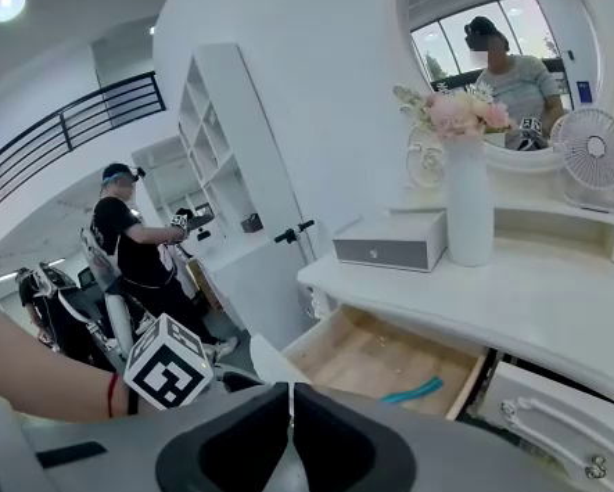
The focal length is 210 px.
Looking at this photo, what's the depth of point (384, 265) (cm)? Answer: 45.5
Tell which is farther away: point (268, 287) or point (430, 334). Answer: point (268, 287)
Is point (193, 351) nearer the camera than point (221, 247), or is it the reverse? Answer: point (193, 351)
